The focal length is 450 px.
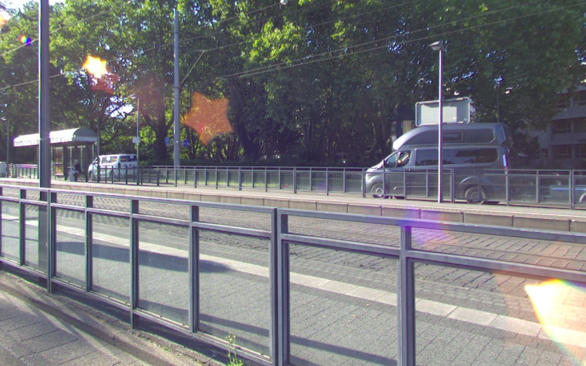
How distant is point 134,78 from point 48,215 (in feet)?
73.6

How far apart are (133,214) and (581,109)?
194 feet

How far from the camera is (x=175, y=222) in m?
11.1

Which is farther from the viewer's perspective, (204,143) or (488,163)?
(204,143)

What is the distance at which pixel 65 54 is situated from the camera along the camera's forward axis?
114 ft

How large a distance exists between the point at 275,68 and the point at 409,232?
1908cm

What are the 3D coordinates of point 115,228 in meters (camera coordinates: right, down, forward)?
(-4.08, 1.02, 10.14)

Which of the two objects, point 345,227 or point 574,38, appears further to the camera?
point 574,38

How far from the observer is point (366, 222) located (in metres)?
11.3

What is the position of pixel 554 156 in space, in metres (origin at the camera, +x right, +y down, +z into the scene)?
(8.00, -0.83, 14.55)

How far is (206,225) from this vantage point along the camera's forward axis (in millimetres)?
10683

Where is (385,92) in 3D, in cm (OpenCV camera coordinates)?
(523, -500, 2591)

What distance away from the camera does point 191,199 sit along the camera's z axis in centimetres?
1621

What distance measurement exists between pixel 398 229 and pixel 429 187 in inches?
242

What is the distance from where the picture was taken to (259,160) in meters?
39.6

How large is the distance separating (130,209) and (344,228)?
7459 mm

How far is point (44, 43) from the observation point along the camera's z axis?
443cm

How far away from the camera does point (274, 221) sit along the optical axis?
11.4 meters

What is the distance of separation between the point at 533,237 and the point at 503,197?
5.43m

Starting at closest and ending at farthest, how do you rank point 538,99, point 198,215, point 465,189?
1. point 198,215
2. point 465,189
3. point 538,99

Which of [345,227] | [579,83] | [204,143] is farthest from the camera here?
[204,143]

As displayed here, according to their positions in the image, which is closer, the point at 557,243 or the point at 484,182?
the point at 557,243

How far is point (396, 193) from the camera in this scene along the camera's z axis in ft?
53.8
